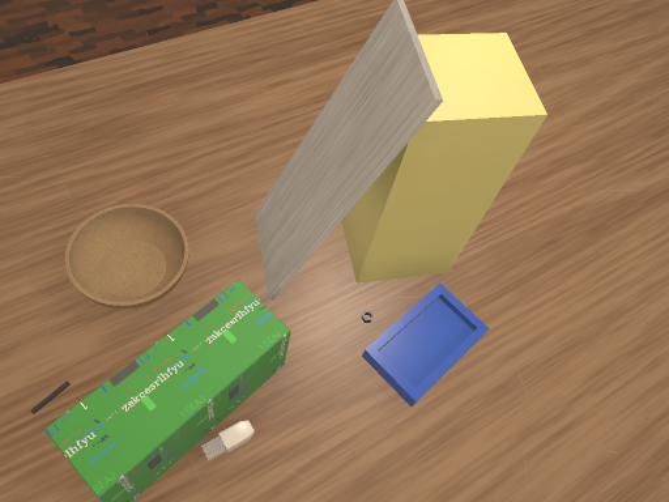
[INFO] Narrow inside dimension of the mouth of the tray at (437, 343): 44 mm
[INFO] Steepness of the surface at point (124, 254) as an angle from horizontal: 0 deg
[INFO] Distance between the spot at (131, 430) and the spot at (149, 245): 196 mm
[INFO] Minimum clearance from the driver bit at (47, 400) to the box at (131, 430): 44 mm
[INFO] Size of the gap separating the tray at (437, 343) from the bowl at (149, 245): 167 mm
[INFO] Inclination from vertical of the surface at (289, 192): 20 deg
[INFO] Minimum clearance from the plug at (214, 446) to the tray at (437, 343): 113 mm
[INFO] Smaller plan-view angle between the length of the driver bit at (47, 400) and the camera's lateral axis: 49 deg
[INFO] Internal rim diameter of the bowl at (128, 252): 93 mm
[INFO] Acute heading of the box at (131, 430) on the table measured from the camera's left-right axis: 46 deg
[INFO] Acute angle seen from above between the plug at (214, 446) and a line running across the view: 32 deg
